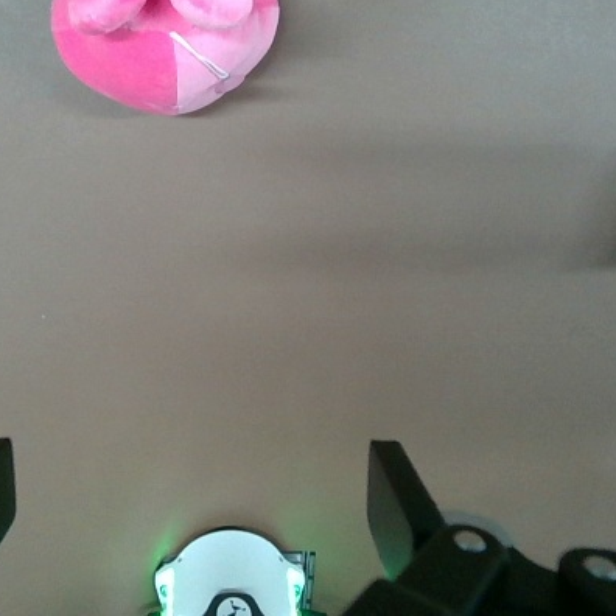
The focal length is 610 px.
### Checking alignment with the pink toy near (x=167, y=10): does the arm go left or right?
left

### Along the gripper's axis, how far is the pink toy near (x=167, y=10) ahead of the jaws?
about 27.5 cm

